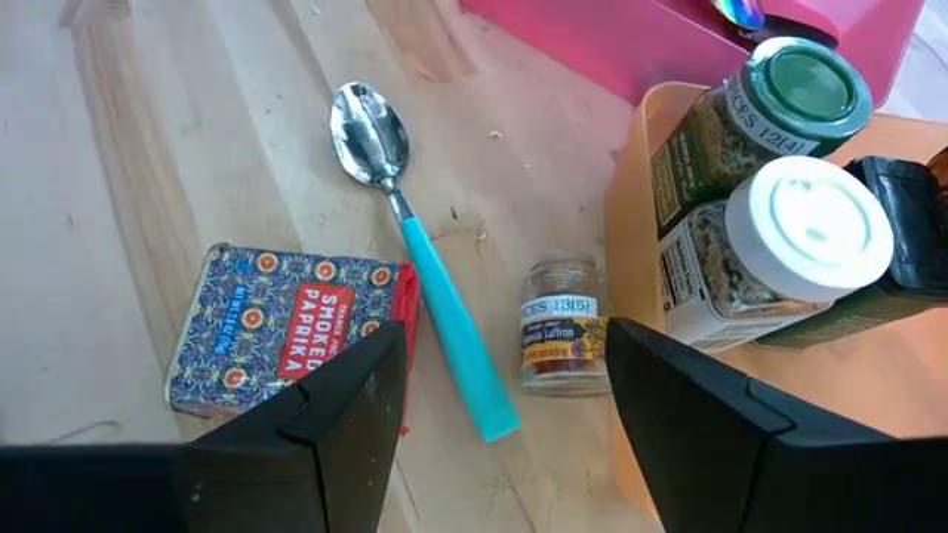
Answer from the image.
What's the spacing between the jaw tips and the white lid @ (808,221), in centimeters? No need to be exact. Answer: about 10 cm
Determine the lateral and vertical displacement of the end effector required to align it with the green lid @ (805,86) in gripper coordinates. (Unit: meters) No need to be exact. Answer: 0.10 m to the right and 0.06 m up
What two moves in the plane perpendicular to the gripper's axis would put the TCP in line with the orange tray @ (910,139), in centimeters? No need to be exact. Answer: 19 cm to the right and 3 cm up
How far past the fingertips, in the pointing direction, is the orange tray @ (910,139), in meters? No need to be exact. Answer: about 0.14 m
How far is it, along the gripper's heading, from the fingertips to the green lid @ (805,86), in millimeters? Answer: about 79 mm
